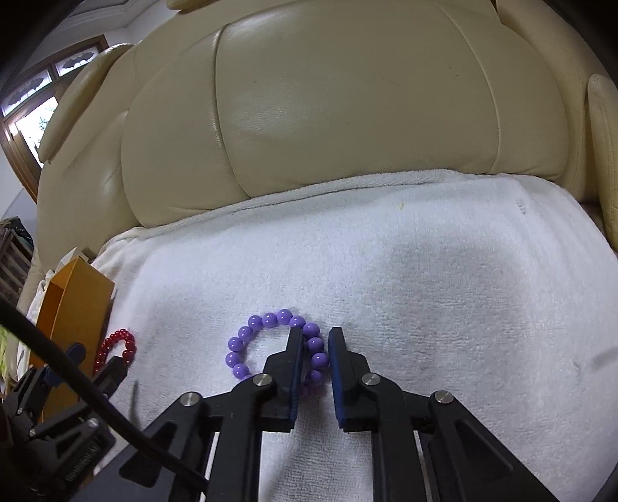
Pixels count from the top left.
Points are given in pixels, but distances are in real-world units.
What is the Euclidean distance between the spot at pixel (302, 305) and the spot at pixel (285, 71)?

0.209 m

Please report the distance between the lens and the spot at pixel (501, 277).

0.118 m

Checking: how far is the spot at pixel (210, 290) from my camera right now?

0.174 m

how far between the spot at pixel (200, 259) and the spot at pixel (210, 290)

0.046 m

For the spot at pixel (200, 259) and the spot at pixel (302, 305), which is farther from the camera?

The spot at pixel (200, 259)

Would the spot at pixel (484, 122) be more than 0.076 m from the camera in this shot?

Yes

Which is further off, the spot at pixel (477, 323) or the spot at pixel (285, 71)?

The spot at pixel (285, 71)

